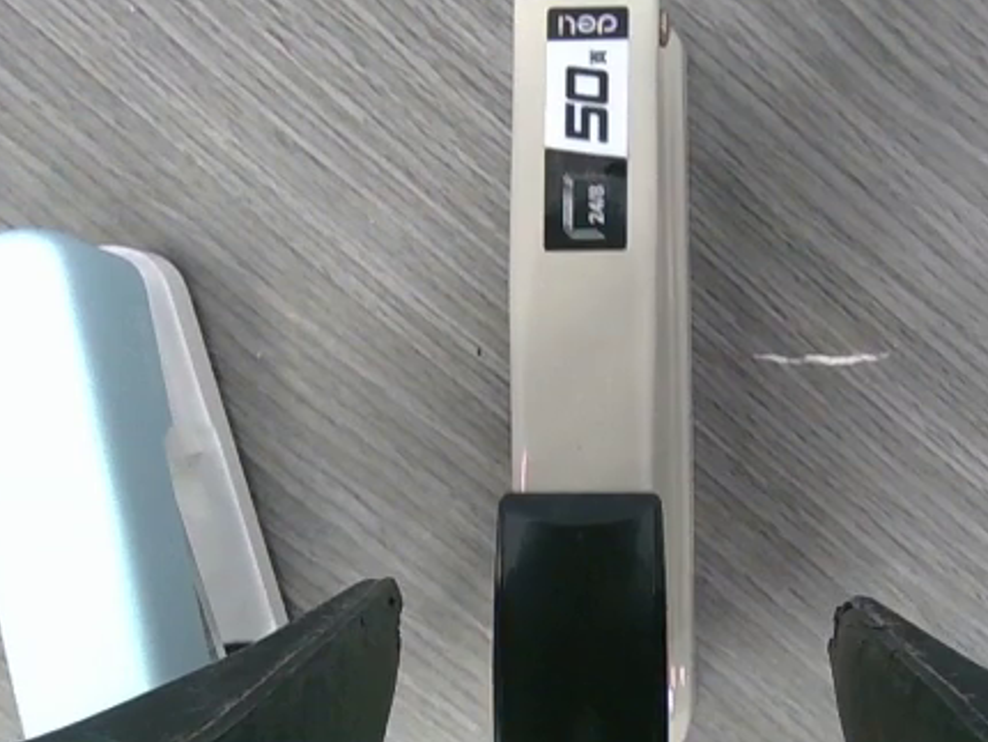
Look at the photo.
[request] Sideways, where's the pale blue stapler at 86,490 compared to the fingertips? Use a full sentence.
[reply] The left/right displacement of the pale blue stapler at 86,490 relative to the tool tip is 8.9 centimeters to the left.
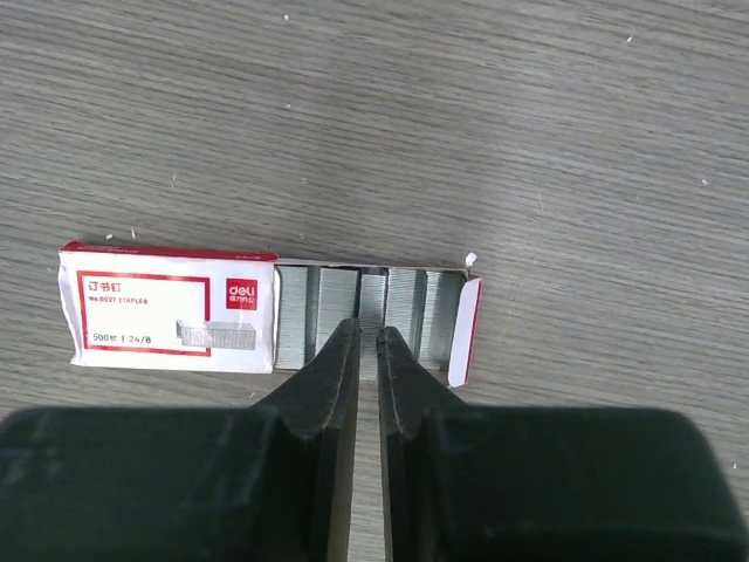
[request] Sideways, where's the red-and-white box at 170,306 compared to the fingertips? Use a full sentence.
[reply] The left/right displacement of the red-and-white box at 170,306 relative to the tool tip is 6.4 centimeters to the left.
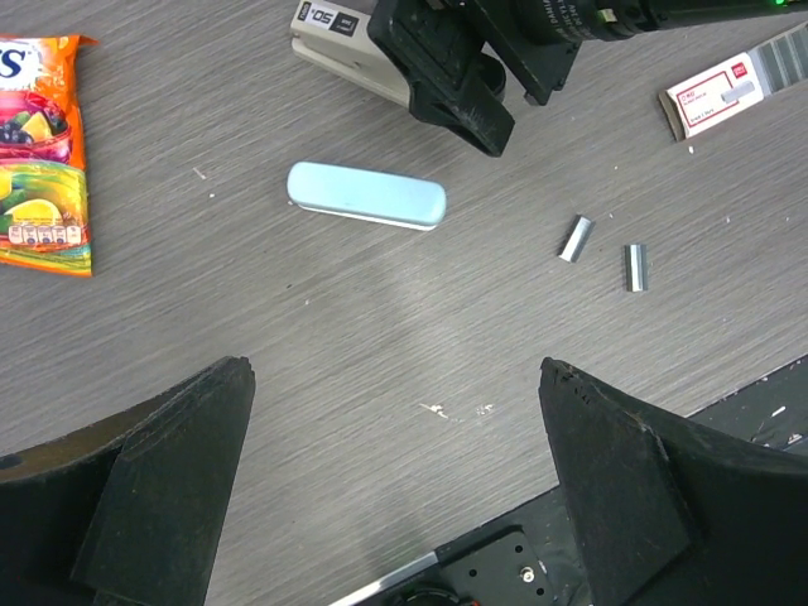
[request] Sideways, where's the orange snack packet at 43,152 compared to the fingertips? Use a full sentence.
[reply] The left/right displacement of the orange snack packet at 43,152 relative to the tool tip is 23.1 centimeters to the left.
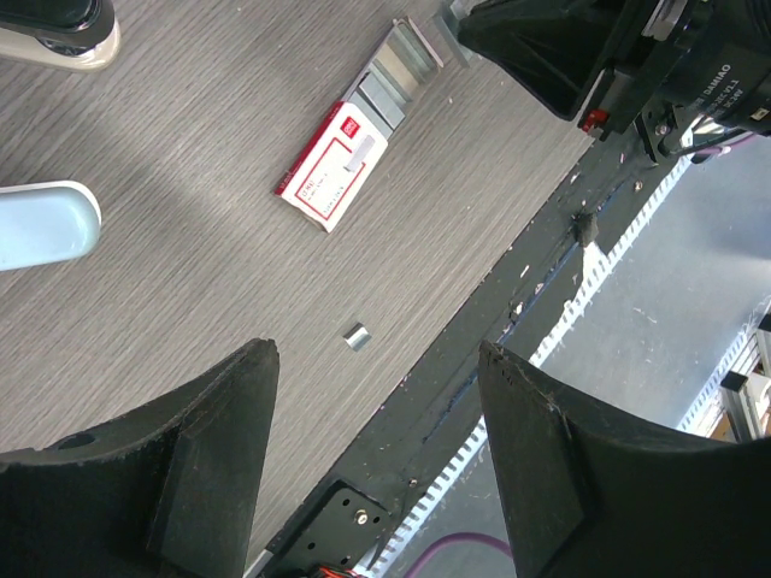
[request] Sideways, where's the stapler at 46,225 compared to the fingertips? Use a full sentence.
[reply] The left/right displacement of the stapler at 46,225 relative to the tool tip is 12.8 centimeters to the left.
